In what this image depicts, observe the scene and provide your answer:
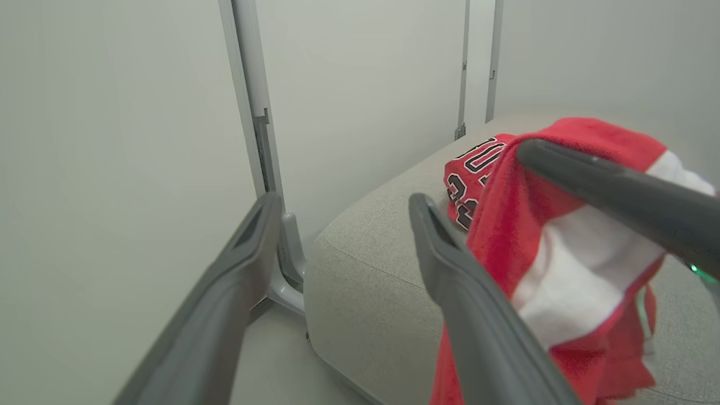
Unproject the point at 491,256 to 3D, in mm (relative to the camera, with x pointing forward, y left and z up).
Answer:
(118, -46, -19)

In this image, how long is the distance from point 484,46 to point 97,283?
53.78 inches

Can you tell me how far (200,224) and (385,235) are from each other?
371 millimetres

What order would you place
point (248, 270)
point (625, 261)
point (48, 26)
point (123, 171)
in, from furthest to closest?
1. point (123, 171)
2. point (48, 26)
3. point (625, 261)
4. point (248, 270)

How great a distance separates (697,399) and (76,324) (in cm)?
76.2

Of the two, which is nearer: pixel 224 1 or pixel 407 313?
pixel 407 313

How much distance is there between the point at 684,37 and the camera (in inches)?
34.36

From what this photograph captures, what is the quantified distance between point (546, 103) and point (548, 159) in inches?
50.66

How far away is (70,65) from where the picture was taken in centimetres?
41.9

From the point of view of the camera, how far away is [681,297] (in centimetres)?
35.0

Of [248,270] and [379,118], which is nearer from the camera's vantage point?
[248,270]

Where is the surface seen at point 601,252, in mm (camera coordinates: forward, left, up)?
(106, -77, -16)

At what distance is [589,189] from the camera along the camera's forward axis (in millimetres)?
101

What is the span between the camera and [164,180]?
56.3 centimetres

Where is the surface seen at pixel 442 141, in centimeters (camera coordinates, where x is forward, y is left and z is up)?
(143.0, -35.9, 26.5)

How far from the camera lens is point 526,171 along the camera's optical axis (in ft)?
0.38

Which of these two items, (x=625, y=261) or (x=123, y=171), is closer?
(x=625, y=261)

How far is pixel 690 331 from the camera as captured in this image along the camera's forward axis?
0.32m

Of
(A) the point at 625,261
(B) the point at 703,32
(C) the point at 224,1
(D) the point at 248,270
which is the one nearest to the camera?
(D) the point at 248,270

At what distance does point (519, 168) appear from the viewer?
11.5 centimetres

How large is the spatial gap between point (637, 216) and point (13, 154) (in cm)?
60.6

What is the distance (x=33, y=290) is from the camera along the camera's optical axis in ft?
1.48

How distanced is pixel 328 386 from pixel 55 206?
56.7cm
